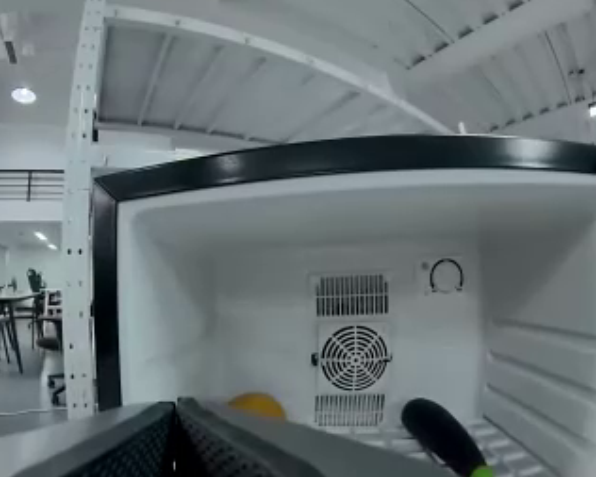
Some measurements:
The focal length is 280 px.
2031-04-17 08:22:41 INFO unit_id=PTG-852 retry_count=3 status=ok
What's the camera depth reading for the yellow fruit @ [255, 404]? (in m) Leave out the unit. 0.320
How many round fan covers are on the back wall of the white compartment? There is one round fan cover.
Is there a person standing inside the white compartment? No, there isn't.
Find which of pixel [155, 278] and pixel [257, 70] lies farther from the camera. pixel [257, 70]
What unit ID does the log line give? PTG-852
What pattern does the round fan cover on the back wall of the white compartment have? It has a pattern of concentric rings crossed by spokes.
